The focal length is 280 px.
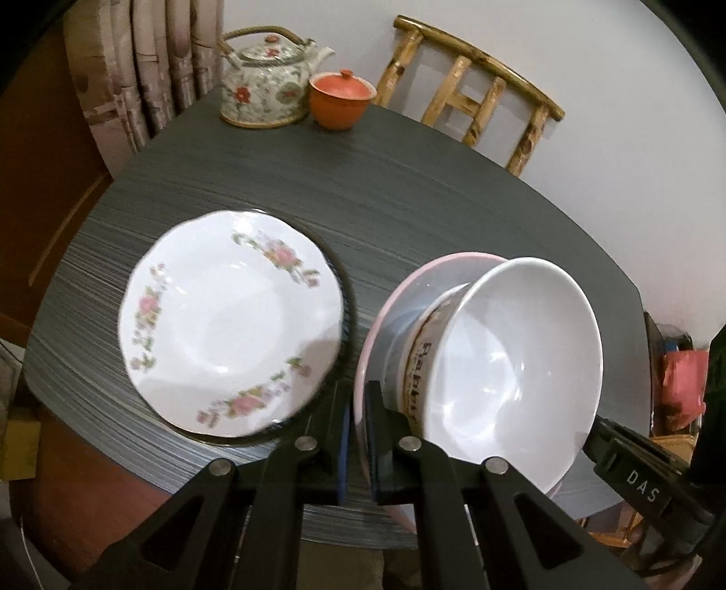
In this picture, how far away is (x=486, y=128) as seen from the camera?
499mm

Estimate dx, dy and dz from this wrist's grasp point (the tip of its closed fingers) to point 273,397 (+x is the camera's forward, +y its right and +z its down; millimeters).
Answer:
(41, -56, 21)

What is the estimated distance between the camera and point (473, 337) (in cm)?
14.3

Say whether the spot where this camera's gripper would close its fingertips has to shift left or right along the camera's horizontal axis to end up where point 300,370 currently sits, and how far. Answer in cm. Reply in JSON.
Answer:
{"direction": "left", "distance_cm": 3.9}

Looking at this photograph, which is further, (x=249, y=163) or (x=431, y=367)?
(x=249, y=163)

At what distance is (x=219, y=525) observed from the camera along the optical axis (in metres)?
0.045

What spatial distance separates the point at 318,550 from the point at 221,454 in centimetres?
11.6

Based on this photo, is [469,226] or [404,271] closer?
[404,271]

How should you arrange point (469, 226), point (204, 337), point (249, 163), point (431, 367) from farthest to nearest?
point (469, 226)
point (249, 163)
point (204, 337)
point (431, 367)

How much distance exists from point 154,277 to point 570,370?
293 millimetres

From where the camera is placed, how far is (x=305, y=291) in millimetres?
206

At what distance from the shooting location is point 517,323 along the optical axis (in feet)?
0.449

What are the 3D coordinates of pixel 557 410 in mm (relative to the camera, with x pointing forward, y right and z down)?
(125, 117, 57)

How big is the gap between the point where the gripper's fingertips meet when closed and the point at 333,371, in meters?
0.064

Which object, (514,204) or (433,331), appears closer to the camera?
(433,331)

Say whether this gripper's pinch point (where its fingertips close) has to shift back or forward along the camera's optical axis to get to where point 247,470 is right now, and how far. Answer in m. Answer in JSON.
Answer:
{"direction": "back", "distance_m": 0.064}

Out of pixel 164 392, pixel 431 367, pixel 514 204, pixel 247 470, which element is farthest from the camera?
pixel 514 204

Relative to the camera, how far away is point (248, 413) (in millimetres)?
162

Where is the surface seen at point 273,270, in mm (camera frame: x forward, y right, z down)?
(211, -67, -33)

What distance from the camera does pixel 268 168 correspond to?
27.5cm

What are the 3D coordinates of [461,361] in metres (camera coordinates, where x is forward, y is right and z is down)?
(0.144, 0.056, 0.027)

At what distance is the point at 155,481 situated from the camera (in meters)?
0.150

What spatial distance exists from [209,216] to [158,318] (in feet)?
0.298

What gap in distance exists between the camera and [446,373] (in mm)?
142

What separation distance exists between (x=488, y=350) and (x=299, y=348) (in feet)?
0.407

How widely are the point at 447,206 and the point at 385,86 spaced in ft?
1.050

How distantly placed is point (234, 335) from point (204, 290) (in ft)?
0.146
